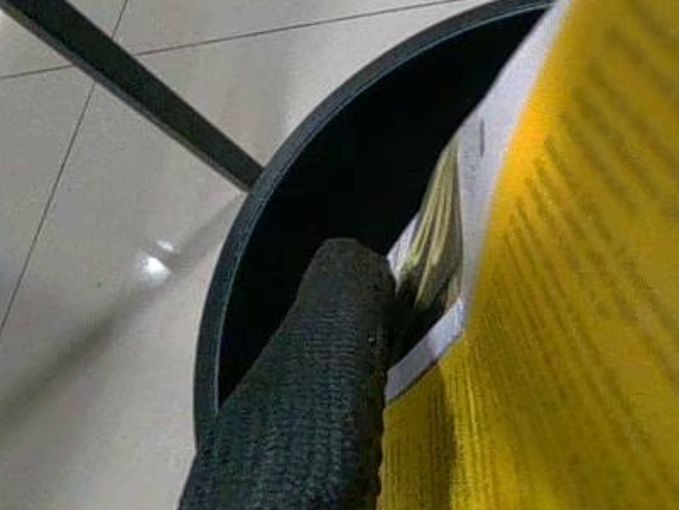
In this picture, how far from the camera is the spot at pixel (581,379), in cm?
6.3 cm
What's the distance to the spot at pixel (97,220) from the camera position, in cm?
69.3 cm
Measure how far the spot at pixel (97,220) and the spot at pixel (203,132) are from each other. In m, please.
0.201 m
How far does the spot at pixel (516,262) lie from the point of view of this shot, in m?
0.069 m
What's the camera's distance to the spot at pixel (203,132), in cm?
55.1 cm
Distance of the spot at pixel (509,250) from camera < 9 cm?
yep
